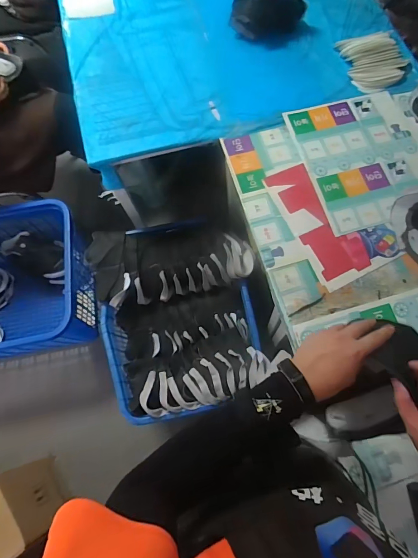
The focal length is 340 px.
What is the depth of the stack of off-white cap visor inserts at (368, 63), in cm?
119.2
